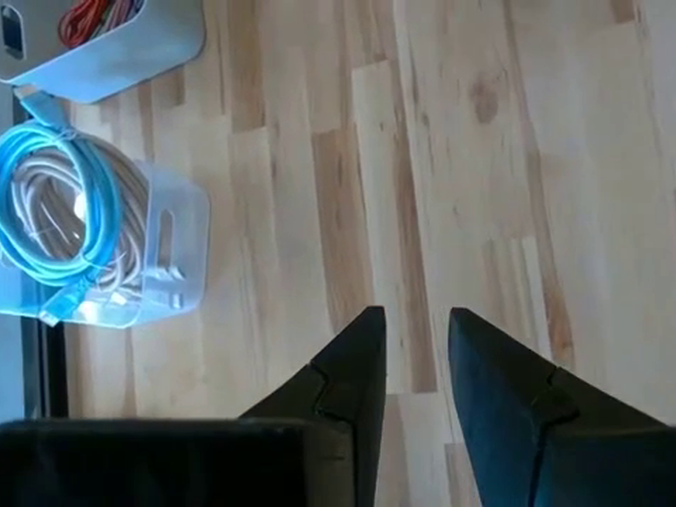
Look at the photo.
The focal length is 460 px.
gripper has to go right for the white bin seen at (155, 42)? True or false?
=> false
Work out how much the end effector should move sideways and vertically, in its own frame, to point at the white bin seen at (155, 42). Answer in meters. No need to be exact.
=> left 0.22 m, up 0.10 m
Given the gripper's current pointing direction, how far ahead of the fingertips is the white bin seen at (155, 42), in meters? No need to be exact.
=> 0.36 m
